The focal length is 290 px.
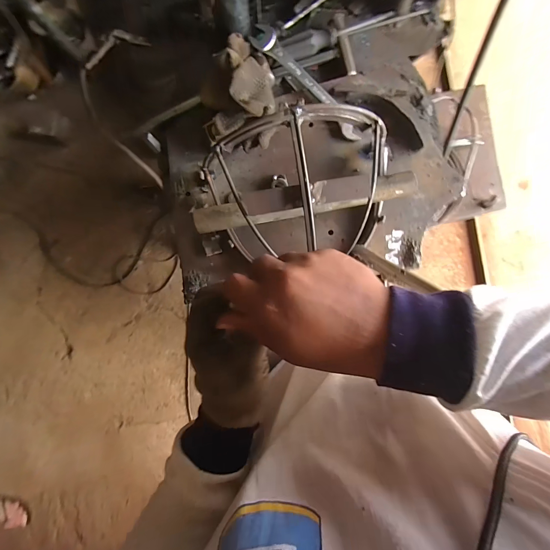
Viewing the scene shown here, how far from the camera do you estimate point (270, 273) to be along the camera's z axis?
0.21 meters

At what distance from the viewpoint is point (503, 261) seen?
4.177 ft

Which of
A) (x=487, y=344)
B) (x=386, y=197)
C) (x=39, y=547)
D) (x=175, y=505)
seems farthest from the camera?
(x=39, y=547)

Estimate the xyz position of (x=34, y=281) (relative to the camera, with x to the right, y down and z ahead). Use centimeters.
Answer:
(-97.1, 2.7, 117.4)

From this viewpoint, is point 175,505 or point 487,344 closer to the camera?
point 487,344

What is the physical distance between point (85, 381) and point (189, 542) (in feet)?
3.98

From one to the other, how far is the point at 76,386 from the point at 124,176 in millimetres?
879

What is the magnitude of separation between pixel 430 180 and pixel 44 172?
1341mm

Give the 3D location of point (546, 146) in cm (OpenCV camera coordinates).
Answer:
(103.4, -48.8, 110.5)

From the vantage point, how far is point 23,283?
1.16 m

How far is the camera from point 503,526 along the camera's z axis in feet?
0.49

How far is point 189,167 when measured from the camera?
0.43 metres

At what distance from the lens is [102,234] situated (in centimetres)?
117.8

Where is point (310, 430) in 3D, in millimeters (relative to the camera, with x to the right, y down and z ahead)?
(30, 131, 245)

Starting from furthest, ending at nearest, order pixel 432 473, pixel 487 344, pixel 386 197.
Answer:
pixel 386 197 → pixel 432 473 → pixel 487 344

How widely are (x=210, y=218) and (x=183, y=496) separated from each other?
0.975 feet

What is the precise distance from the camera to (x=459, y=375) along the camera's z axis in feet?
0.54

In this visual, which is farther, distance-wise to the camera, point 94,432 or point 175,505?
point 94,432

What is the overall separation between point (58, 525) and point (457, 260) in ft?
6.28

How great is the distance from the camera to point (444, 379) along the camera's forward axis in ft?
0.56

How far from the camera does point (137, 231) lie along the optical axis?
1204 millimetres

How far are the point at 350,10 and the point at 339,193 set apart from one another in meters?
0.34

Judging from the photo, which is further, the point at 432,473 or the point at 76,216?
the point at 76,216
